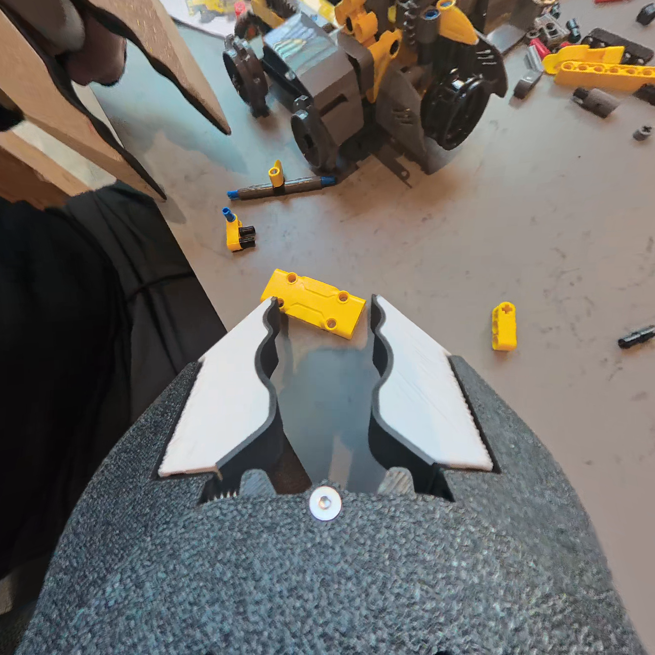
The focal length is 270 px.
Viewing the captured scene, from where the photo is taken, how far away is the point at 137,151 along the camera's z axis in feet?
0.709

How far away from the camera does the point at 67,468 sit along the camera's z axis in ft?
0.749

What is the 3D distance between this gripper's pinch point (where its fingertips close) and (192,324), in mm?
197

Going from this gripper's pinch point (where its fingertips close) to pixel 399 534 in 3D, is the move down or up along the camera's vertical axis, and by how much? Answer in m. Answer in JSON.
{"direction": "down", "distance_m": 0.050}

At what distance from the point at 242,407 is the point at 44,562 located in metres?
0.434

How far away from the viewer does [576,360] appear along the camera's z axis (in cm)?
13.1

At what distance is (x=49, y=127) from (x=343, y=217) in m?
0.155

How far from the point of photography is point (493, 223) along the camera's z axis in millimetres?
156

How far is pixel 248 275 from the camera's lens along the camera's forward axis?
172 millimetres

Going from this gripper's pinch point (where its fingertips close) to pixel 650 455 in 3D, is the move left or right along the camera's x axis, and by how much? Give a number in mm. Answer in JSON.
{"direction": "right", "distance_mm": 138}

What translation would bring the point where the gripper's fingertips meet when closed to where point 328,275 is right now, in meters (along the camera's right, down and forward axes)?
(0.001, -0.017, 0.011)

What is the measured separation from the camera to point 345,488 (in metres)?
0.132

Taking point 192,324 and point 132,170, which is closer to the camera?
point 132,170

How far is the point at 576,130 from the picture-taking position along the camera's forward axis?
0.532 ft

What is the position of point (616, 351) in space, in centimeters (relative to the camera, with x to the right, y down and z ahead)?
(13.6, 1.1, 12.9)

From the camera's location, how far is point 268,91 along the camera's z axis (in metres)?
0.211

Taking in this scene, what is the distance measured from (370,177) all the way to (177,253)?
0.259m

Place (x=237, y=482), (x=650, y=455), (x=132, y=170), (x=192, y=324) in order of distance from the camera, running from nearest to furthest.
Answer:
(x=237, y=482)
(x=650, y=455)
(x=132, y=170)
(x=192, y=324)

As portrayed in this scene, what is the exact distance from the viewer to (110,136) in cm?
15.0

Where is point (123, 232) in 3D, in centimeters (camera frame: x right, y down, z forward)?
(-23.9, -11.1, 32.3)

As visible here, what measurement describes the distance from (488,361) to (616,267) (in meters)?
0.081

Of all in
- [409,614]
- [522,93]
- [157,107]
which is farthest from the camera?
[157,107]

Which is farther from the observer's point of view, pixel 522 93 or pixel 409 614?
pixel 522 93

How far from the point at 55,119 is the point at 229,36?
11.6cm

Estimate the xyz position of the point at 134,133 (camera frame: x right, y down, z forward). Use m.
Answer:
(-0.156, -0.157, 0.222)

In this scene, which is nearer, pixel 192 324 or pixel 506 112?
pixel 506 112

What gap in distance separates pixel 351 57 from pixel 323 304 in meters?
0.118
